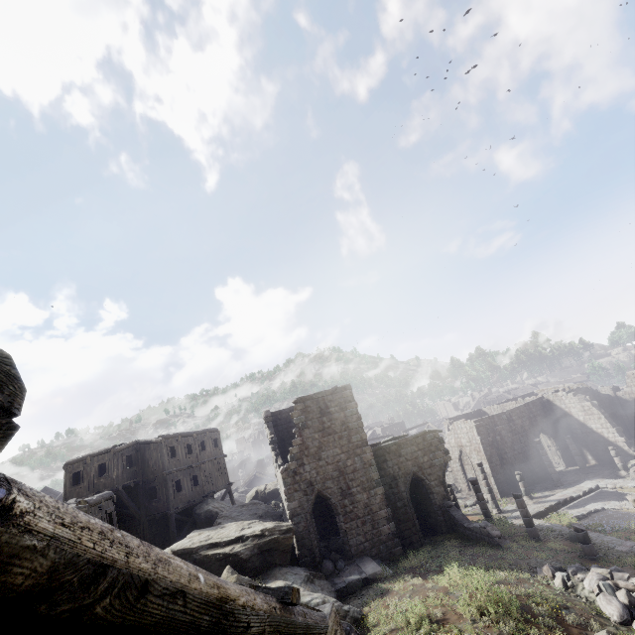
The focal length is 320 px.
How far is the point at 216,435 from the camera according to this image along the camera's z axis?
34125 millimetres

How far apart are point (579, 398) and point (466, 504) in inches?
598

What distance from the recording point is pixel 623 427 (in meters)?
35.4

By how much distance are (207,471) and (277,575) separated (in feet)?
56.7

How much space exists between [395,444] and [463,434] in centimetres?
1457

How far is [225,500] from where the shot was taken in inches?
1882

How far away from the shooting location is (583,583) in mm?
12414

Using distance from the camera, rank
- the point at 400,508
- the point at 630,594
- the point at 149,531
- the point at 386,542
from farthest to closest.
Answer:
1. the point at 149,531
2. the point at 400,508
3. the point at 386,542
4. the point at 630,594

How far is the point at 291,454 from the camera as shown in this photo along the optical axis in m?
19.9

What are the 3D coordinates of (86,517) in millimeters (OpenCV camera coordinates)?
(-993, 860, 1366)

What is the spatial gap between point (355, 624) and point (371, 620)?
77 centimetres

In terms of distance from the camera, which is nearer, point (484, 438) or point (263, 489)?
point (484, 438)

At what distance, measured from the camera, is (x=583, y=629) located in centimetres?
1023

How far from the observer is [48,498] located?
4.06 feet

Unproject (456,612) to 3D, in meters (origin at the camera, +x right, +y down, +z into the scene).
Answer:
(5.09, 10.79, 11.60)

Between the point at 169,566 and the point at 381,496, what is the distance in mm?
21292

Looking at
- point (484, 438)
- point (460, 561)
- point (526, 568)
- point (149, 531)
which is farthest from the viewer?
point (484, 438)

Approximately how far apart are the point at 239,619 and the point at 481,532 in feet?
72.1

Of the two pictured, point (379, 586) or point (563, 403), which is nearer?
point (379, 586)

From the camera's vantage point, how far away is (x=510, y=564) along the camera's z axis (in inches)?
599

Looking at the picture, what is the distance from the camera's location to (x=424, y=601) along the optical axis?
12555 mm

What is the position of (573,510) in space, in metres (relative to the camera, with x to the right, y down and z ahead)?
(18.74, 14.10, 23.20)

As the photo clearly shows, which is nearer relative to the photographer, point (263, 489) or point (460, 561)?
point (460, 561)
